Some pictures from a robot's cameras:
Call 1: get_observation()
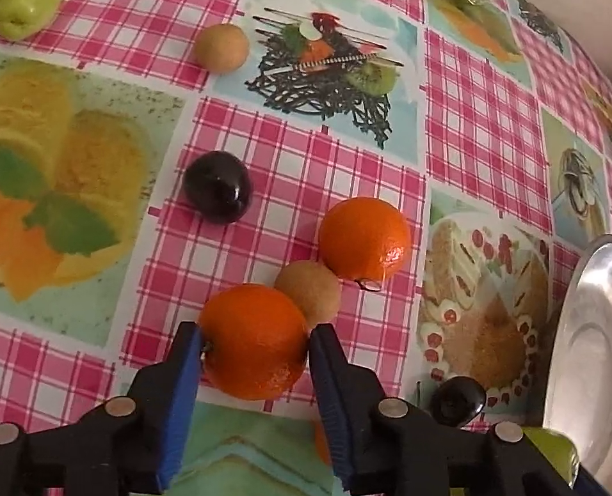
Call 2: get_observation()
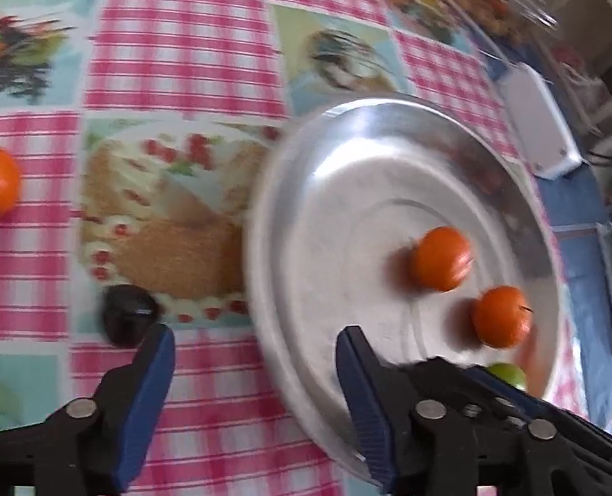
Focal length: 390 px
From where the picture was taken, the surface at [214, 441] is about 15.6 centimetres away.
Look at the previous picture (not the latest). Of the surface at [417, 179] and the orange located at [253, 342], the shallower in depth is the orange located at [253, 342].
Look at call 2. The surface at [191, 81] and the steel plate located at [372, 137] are 11.6 centimetres apart.
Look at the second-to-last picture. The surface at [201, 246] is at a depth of 15.0 centimetres.
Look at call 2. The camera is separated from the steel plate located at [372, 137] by 23.5 centimetres.
